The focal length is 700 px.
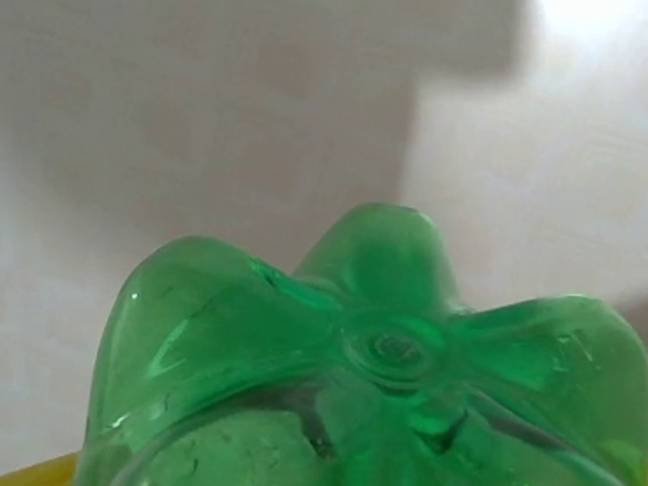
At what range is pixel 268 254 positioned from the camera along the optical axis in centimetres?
32.9

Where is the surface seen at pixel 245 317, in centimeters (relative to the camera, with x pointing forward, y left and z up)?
(7.2, 0.8, -0.8)

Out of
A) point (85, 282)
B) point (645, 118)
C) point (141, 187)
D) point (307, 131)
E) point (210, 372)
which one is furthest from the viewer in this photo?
point (85, 282)

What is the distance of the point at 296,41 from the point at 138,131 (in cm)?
8.5

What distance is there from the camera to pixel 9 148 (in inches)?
12.92

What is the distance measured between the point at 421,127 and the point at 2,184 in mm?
205

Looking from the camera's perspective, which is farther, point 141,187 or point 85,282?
point 85,282

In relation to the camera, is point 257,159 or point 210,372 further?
point 257,159

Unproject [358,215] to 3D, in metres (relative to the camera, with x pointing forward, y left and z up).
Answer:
(0.303, -0.015, 0.012)

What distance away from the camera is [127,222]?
13.24 inches

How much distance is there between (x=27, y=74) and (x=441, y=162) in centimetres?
18.4

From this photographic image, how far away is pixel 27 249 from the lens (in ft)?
1.177

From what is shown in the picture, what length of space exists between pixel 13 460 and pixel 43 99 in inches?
10.49

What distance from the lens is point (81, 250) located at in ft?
1.155

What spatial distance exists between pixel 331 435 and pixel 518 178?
238mm

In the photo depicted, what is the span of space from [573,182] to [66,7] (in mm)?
220

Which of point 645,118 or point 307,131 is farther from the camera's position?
point 307,131

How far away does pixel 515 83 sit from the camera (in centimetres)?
26.3

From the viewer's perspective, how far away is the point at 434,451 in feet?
0.208

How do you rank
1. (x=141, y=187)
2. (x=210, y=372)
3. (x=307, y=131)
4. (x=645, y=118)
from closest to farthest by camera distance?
1. (x=210, y=372)
2. (x=645, y=118)
3. (x=307, y=131)
4. (x=141, y=187)

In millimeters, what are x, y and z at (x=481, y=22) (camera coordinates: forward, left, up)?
(253, -59, 82)

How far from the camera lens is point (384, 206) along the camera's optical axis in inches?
11.84

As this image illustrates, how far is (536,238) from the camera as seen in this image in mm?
295
